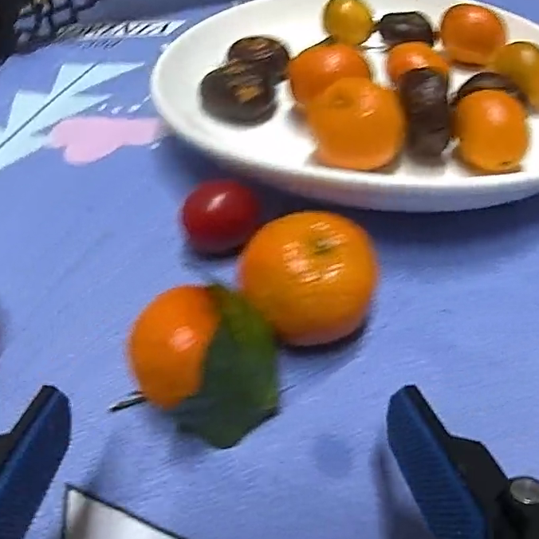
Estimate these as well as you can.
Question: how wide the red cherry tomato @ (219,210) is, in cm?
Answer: Looks like 3.1 cm.

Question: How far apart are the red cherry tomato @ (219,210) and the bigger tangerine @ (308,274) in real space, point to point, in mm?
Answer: My estimate is 53 mm.

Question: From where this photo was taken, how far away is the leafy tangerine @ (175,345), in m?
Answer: 0.131 m.

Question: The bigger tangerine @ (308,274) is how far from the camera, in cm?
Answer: Its depth is about 14.4 cm.

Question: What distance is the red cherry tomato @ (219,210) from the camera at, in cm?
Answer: Estimated at 18.4 cm.

